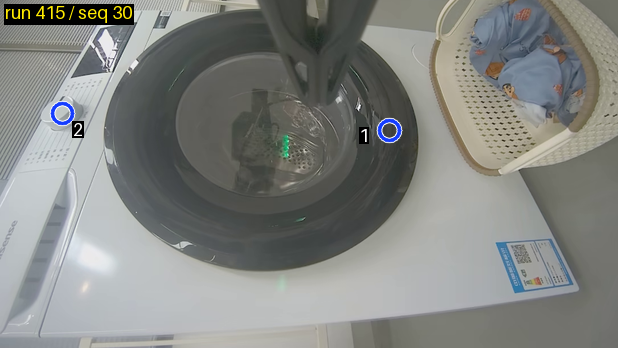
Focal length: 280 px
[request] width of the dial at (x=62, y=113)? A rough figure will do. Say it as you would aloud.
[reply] two inches
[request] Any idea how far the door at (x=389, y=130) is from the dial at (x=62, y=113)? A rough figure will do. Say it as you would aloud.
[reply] nineteen inches
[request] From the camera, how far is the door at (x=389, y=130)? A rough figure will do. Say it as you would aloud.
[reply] seventeen inches
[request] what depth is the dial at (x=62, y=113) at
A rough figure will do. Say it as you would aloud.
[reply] sixteen inches
